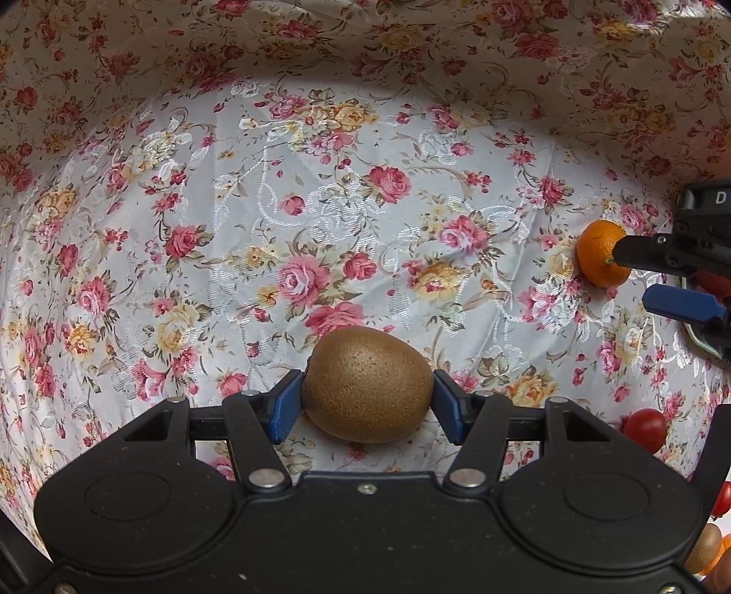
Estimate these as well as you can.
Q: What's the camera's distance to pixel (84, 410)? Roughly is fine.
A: 0.15m.
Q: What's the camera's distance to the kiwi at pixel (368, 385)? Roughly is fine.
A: 0.12m.
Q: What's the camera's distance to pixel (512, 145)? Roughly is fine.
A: 0.21m.
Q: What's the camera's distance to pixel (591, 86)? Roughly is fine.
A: 0.17m.
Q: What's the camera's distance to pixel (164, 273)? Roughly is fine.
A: 0.18m.
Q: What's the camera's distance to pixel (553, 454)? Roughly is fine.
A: 0.06m.
